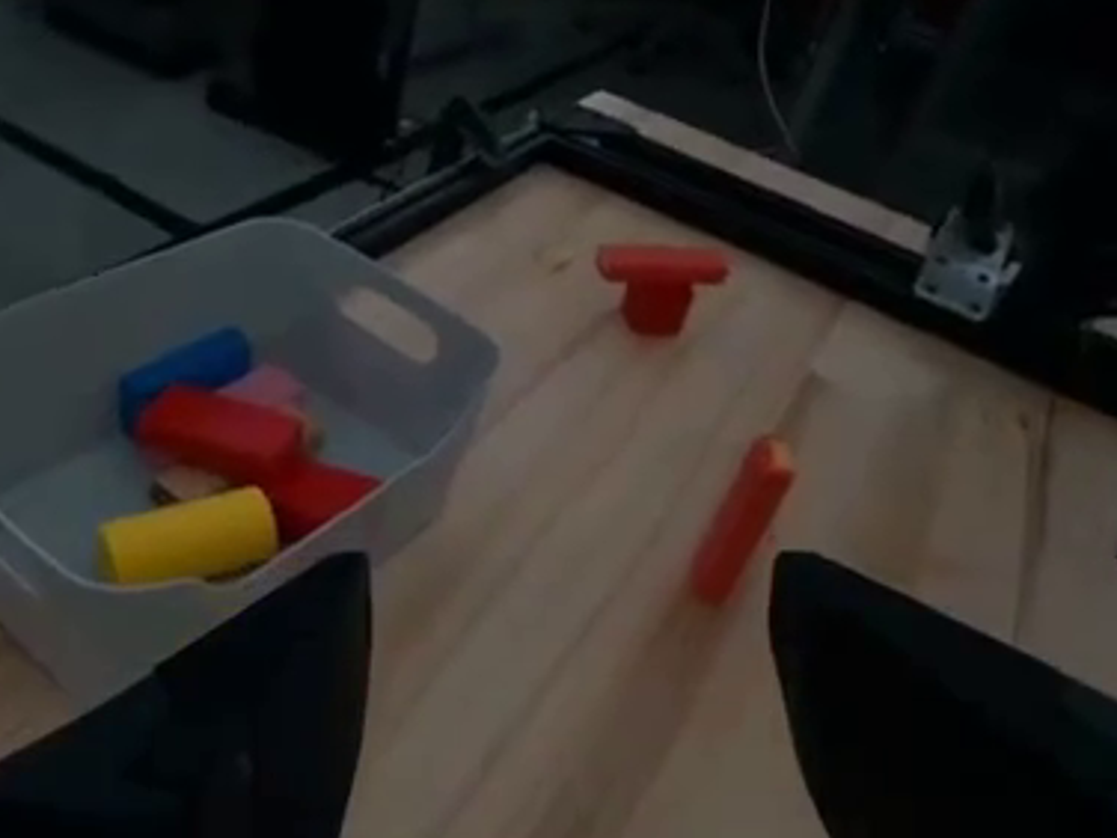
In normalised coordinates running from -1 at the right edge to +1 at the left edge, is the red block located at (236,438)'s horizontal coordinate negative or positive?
positive
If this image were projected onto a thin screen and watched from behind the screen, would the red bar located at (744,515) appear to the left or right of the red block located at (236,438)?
left
